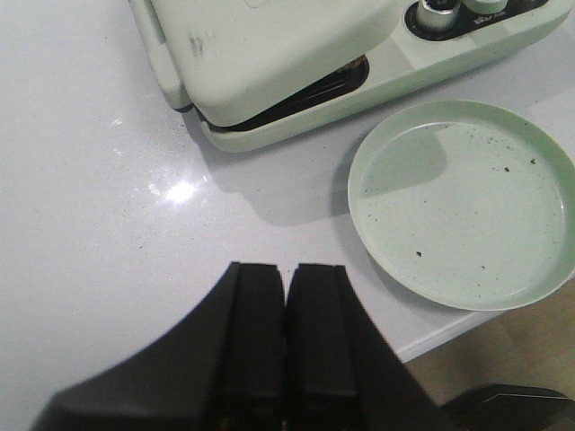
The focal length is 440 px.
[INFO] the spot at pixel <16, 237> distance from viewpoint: 0.383 m.
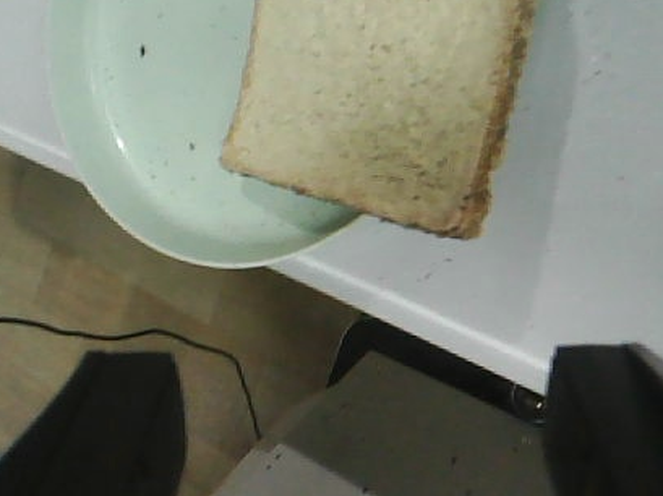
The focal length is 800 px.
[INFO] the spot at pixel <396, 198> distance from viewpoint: 0.234 m.
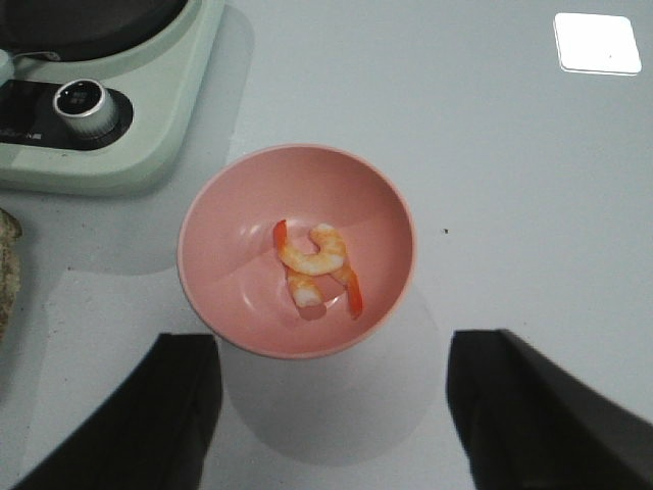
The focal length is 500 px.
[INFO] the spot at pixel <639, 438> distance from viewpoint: 0.069 m.
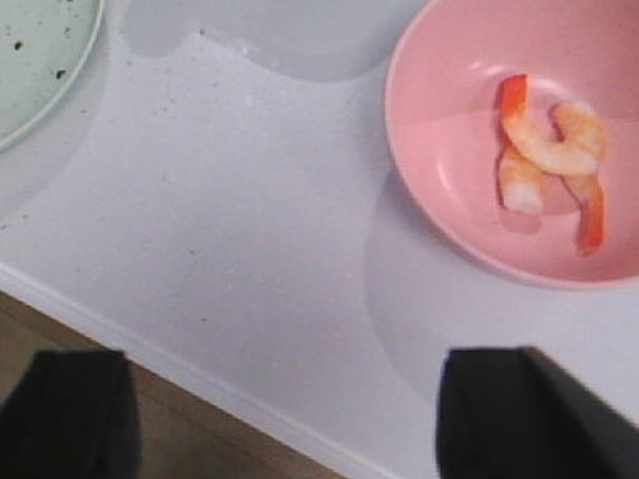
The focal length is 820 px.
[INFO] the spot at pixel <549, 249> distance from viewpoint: 0.348 m.
